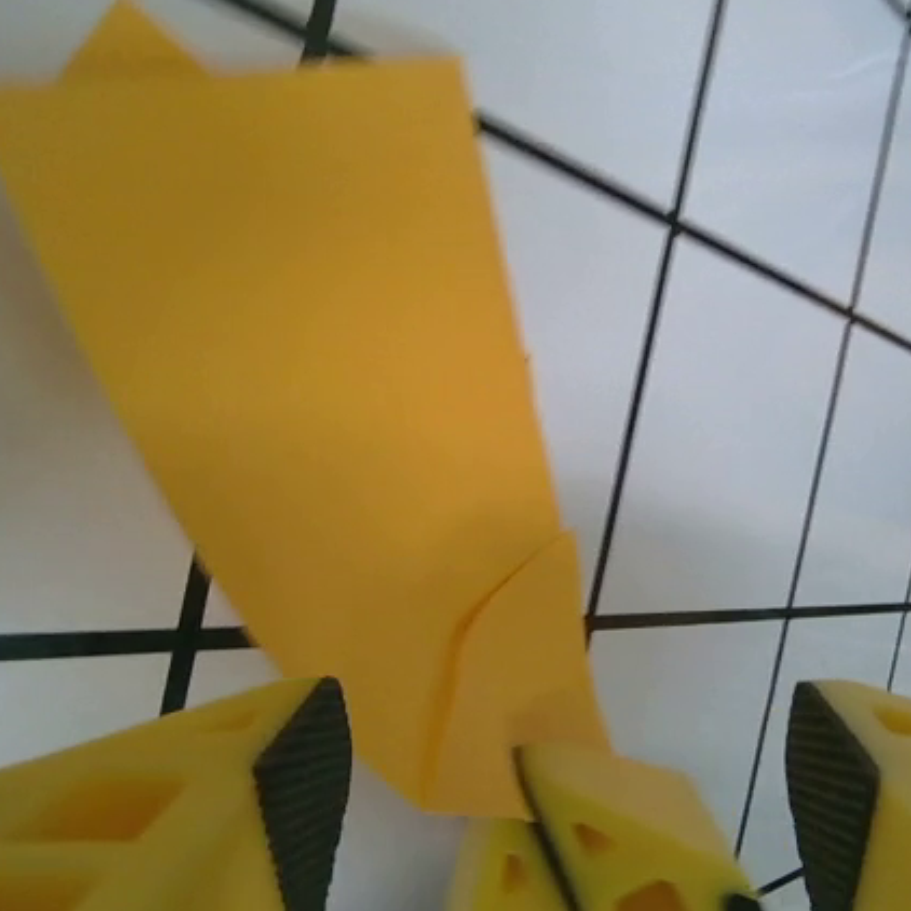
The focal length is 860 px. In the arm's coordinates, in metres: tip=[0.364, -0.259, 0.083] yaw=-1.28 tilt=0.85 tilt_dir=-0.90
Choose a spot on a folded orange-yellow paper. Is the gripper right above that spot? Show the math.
Folded orange-yellow paper: at (301, 359)
Spot straight below the gripper: (251, 557)
Error right in the picture: about 0.011 m
Error up in the picture: about 0.032 m
Picture right, in the arm's axes = (cos(yaw), sin(yaw)) = (cos(-1.28), sin(-1.28)) = (0.287, -0.958)
Picture up, in the arm's axes = (-sin(yaw), cos(yaw)) = (0.958, 0.287)
Move = error right * picture right + error up * picture up = 0.011 * (0.287, -0.958) + 0.032 * (0.958, 0.287) = (0.034, -0.001) m
Goal = tip + move = (0.364, -0.259) + (0.034, -0.001) = (0.398, -0.260) m
Length of the move = sqrt(0.034^2 + (-0.001)^2) = 0.034 m
Lined up (within 0.02 m)? 0.034 >= 0.02, so no
